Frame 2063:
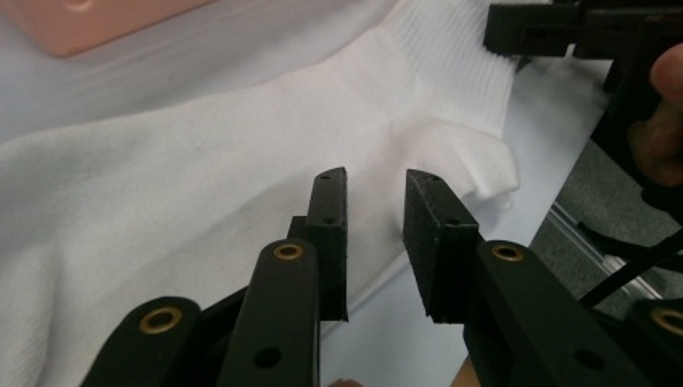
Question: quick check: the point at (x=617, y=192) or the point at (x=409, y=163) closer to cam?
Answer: point at (x=409, y=163)

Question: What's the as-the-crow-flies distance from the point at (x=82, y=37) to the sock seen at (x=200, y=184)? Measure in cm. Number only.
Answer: 6.4

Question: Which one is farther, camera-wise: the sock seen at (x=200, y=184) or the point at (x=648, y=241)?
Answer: point at (x=648, y=241)

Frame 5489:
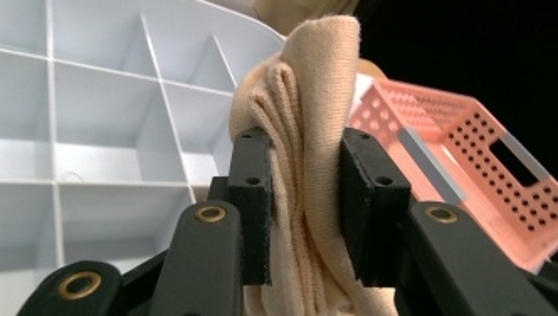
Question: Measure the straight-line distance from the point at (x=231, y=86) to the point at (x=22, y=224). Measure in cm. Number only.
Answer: 16.3

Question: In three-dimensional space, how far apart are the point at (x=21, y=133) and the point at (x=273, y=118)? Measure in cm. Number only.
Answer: 18.8

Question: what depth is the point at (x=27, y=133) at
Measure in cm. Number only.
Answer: 21.3

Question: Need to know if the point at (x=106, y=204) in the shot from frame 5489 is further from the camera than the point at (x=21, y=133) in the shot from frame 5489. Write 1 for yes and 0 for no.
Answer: 0

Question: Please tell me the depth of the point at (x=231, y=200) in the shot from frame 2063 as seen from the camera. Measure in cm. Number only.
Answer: 11.3

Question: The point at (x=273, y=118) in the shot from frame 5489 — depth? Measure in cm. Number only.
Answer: 10.2

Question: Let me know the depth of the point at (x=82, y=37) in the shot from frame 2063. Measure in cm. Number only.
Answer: 11.5

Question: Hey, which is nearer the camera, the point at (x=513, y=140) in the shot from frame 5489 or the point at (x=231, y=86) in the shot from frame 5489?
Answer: point at (x=231, y=86) in the shot from frame 5489

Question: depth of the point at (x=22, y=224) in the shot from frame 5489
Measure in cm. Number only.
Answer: 16.1

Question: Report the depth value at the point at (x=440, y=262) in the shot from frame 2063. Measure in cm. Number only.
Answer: 7.4

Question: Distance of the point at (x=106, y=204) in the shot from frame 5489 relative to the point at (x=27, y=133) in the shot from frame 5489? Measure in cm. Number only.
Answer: 8.7

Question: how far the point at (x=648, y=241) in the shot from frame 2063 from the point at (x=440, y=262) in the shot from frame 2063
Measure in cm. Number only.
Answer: 147.4

